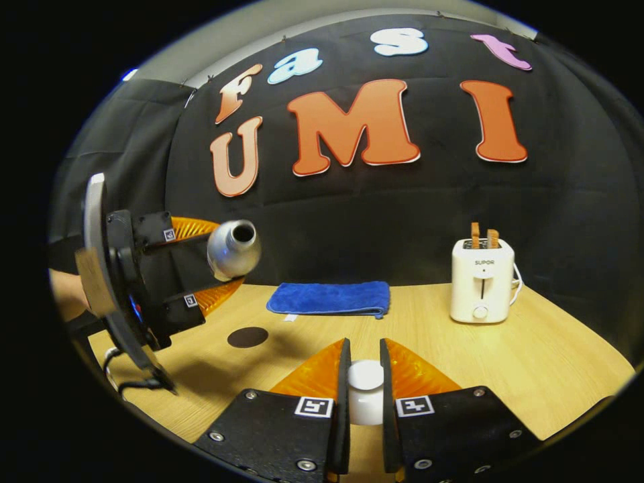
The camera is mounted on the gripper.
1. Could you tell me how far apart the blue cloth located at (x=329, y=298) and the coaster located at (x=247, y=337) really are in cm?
22.5 cm
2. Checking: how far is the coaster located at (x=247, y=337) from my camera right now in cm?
36.6 cm
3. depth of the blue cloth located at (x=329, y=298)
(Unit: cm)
50.3 cm
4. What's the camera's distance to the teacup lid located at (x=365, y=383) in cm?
9.0 cm
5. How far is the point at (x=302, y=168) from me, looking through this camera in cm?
54.9 cm
